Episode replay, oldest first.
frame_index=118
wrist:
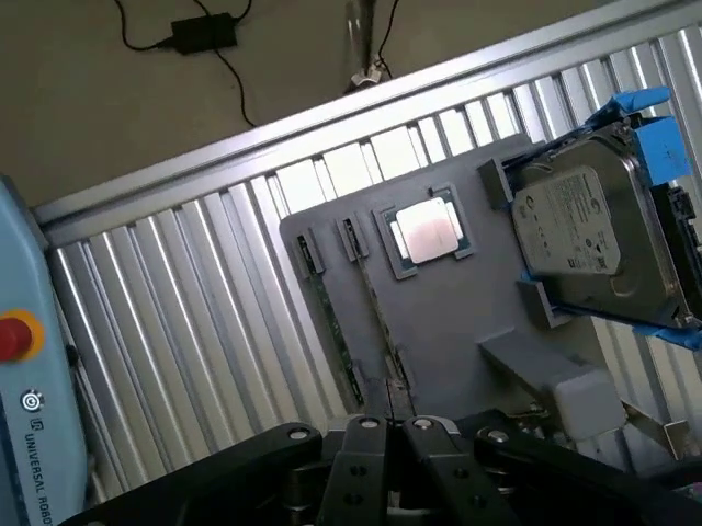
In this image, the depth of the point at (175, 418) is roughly 13.9 in.
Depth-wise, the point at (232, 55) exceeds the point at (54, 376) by 34.3 in.
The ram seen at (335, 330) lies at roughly 13.0 in from the camera.
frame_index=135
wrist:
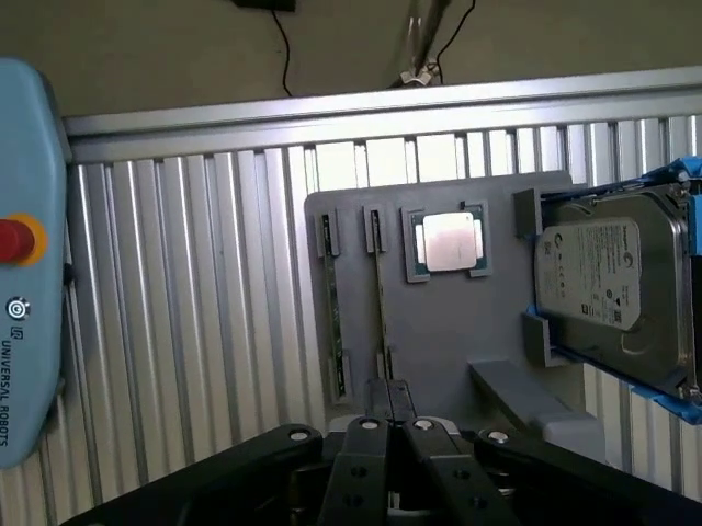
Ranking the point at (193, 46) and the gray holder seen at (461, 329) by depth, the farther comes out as the point at (193, 46).
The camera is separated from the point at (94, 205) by 13.5 in.
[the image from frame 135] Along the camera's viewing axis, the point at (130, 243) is 13.6 in out.
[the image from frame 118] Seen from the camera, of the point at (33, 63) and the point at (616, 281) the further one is the point at (33, 63).
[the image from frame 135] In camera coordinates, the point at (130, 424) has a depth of 13.8 in.
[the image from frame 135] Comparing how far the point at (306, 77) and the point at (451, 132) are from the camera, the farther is the point at (306, 77).
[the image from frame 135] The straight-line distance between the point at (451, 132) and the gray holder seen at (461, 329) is 6.1 in.
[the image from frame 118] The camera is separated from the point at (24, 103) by 47.1 in.
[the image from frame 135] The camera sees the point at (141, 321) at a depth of 13.7 in.
